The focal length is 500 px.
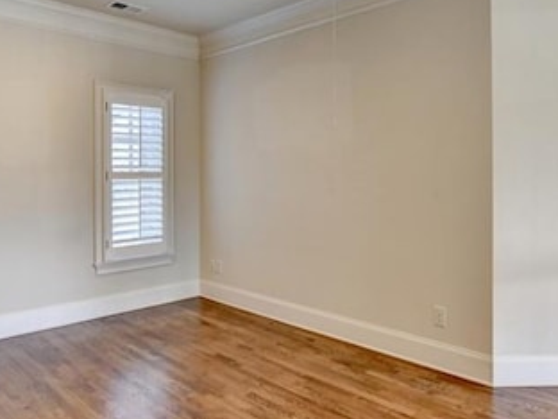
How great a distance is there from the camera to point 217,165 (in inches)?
204

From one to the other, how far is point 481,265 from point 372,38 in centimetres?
178

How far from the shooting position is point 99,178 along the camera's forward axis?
15.3 feet

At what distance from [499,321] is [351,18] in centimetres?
239

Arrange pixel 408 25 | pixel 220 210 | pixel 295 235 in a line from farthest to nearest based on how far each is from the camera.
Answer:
pixel 220 210 → pixel 295 235 → pixel 408 25

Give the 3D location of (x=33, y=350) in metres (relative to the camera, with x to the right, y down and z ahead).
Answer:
(-1.79, 1.02, 3.94)

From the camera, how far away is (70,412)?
115 inches

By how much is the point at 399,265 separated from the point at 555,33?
1.79 metres

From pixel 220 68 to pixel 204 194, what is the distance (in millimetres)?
1295

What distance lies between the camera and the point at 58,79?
4.40m

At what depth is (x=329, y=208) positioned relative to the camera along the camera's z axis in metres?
4.00

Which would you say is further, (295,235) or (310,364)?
(295,235)

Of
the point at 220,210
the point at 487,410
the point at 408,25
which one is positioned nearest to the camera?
the point at 487,410

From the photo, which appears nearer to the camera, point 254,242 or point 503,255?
point 503,255

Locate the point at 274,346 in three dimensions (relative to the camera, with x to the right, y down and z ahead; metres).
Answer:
(-0.02, 1.02, 3.87)

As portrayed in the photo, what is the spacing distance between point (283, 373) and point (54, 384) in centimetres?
142

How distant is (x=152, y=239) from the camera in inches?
198

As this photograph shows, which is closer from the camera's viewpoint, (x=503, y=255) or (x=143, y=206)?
(x=503, y=255)

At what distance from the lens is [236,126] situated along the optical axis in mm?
4894

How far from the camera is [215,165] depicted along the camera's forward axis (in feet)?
17.0

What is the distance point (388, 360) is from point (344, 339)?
496 mm

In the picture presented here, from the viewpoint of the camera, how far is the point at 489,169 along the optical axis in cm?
296

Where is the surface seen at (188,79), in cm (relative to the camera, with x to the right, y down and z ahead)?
(-92, -135, 524)
